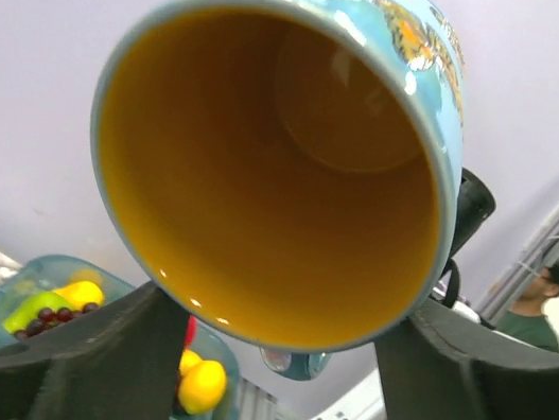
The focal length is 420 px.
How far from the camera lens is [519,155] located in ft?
2.33

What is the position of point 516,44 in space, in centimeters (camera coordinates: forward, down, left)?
(67.2, -27.5, -39.1)

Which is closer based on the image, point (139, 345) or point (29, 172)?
point (139, 345)

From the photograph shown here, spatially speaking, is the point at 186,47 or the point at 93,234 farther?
the point at 93,234

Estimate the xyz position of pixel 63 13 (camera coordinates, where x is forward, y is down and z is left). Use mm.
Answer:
(701, -324, 356)

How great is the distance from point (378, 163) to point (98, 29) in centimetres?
70.2

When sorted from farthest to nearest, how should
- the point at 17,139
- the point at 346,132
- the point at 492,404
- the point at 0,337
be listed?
the point at 17,139 → the point at 0,337 → the point at 346,132 → the point at 492,404

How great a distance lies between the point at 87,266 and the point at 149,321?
0.65m

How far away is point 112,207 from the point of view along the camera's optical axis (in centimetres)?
10.0

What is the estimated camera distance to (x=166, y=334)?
0.390ft

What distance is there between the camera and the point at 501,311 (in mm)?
746

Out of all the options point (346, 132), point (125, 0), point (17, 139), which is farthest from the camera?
point (17, 139)

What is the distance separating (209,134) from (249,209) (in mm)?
27

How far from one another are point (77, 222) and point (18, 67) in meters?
0.28

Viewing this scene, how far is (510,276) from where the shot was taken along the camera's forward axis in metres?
0.74

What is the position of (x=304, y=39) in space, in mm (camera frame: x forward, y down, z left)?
(144, -59, -9)

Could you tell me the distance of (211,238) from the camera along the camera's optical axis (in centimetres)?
12.2

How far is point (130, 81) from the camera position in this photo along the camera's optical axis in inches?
3.48

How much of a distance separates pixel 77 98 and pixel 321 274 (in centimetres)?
73.5

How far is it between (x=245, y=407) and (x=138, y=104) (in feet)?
2.53

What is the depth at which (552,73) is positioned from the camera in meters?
0.68

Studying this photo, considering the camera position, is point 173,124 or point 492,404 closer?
point 492,404

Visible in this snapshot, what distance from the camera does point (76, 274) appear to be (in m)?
0.68
